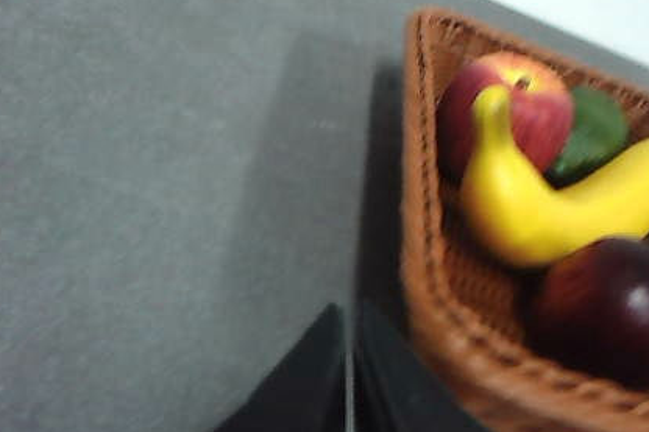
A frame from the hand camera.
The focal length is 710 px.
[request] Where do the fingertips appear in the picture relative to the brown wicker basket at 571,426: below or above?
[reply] In the picture, the fingertips are above the brown wicker basket at 571,426.
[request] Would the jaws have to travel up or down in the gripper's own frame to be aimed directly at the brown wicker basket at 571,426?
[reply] In the tool frame, pointing straight at the brown wicker basket at 571,426 requires the gripper to move down.
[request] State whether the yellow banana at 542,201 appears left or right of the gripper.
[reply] right
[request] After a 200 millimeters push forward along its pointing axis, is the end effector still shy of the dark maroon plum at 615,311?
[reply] no
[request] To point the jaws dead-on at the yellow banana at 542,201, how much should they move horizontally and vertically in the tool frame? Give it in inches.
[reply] The alignment correction needed for the yellow banana at 542,201 in the end effector's frame is 3.3 inches to the right and 2.4 inches down.
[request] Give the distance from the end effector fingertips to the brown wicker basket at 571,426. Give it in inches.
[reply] Around 6.2 inches to the brown wicker basket at 571,426.
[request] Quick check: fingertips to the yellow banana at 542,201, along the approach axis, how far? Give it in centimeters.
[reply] Close to 18.3 centimeters.
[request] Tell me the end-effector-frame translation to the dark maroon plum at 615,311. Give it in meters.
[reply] The hand-frame displacement from the fingertips to the dark maroon plum at 615,311 is 0.102 meters to the right, 0.084 meters down and 0.133 meters forward.
